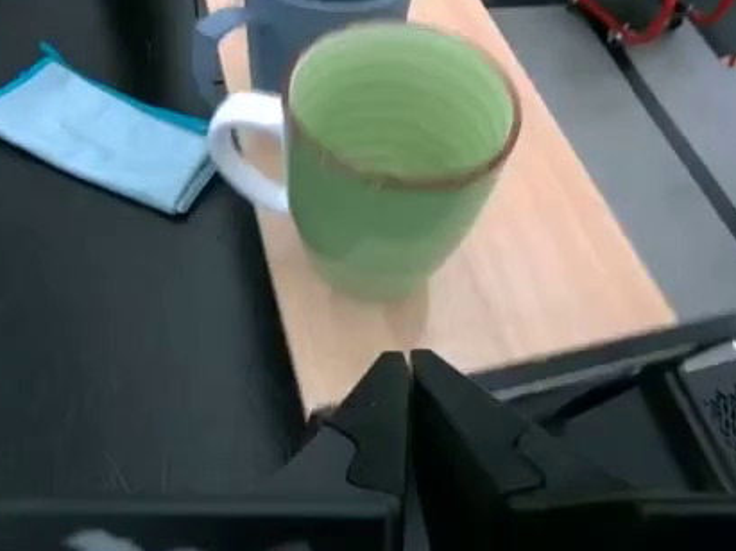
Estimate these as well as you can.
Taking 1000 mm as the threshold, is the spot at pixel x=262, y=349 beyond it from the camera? nope
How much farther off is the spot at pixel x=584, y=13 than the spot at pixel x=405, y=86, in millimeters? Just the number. 1871
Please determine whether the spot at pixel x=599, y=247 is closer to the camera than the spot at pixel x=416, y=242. nope
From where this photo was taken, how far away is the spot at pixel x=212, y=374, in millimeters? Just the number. 406
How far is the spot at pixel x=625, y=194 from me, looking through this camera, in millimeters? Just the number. 1658
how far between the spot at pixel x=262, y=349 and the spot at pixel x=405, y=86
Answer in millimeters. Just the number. 242
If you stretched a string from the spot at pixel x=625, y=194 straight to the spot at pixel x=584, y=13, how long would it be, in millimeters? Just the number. 853
